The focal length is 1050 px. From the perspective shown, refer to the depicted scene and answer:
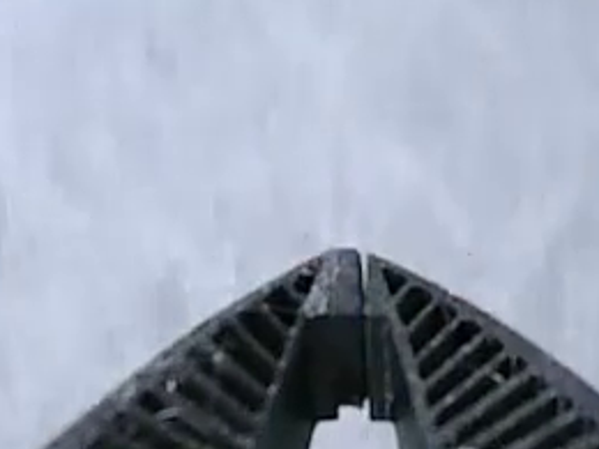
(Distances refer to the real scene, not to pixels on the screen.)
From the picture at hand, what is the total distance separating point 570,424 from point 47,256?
389mm

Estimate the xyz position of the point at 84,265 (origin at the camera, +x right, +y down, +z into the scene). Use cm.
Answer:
(-9.0, 1.7, 45.9)

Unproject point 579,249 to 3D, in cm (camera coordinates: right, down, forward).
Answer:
(11.6, 1.1, 43.2)

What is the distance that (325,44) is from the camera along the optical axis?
1.689 ft

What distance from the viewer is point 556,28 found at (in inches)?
19.81

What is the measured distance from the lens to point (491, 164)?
18.21 inches

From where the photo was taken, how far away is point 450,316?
0.120m

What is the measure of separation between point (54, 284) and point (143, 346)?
51 millimetres

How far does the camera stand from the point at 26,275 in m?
0.459

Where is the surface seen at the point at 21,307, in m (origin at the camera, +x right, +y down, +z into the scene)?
(-0.113, 0.033, 0.451)

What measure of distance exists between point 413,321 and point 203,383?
0.029 meters

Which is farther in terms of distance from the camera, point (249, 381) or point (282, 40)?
point (282, 40)

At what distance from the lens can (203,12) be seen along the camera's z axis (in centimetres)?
53.8

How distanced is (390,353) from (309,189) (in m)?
0.348

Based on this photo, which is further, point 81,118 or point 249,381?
point 81,118

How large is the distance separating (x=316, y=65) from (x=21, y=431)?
0.683ft

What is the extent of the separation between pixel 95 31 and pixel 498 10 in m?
0.206

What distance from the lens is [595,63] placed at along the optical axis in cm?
48.7

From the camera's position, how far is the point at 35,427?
0.426m

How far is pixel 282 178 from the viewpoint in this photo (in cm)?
47.2
